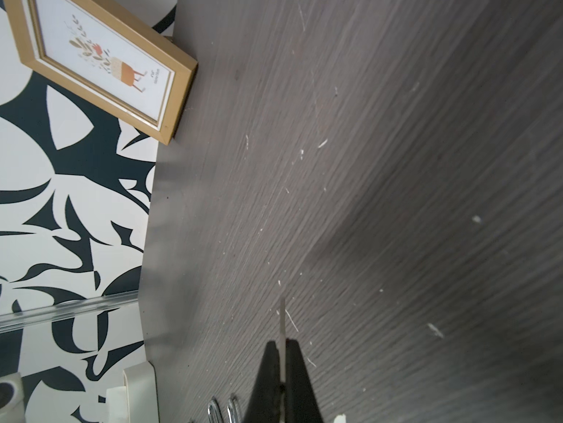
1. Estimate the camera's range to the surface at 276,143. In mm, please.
~176 millimeters
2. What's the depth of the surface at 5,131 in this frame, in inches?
~16.7 inches
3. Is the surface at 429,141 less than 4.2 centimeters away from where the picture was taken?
no
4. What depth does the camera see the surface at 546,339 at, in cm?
~7.1 centimeters
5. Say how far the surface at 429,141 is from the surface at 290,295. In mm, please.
~119 millimeters
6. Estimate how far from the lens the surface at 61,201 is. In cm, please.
~54.8 centimeters
